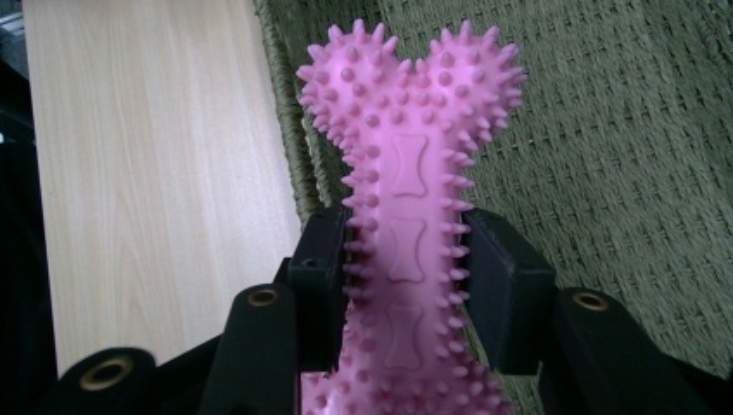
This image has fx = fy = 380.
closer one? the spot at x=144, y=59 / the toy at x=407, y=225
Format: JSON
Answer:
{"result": "toy at x=407, y=225"}
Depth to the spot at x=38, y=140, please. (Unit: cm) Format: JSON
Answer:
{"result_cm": 31}
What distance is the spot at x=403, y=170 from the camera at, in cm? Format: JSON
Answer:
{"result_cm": 8}
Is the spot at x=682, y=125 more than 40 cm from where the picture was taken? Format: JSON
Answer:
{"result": false}
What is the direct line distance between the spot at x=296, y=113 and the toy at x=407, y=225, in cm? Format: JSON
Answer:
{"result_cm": 9}
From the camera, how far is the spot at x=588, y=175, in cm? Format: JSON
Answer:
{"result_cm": 24}
